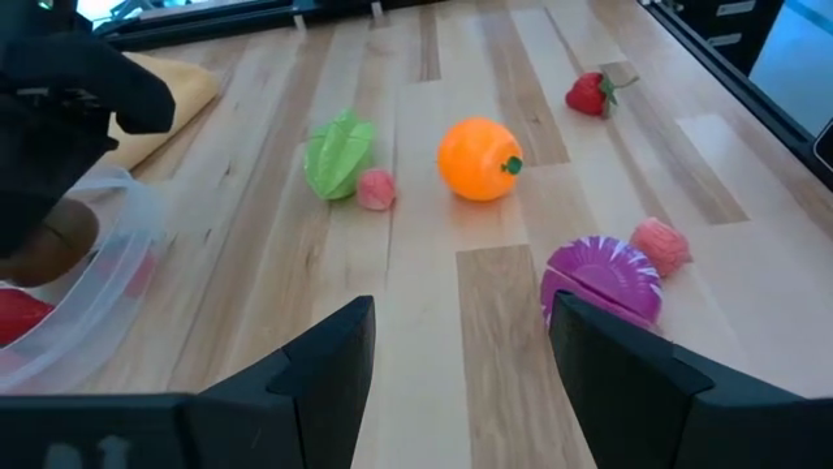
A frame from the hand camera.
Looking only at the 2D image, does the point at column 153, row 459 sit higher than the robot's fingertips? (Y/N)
N

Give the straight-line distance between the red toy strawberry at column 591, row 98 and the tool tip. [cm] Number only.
28.5

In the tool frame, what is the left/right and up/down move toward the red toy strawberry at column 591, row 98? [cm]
right: 12.3, up: 4.7

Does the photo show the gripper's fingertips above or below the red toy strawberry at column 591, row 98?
below

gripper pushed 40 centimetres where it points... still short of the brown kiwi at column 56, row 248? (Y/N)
N

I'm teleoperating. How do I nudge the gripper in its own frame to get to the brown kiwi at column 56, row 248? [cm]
left: 24.7, down: 4.2, forward: 15.5

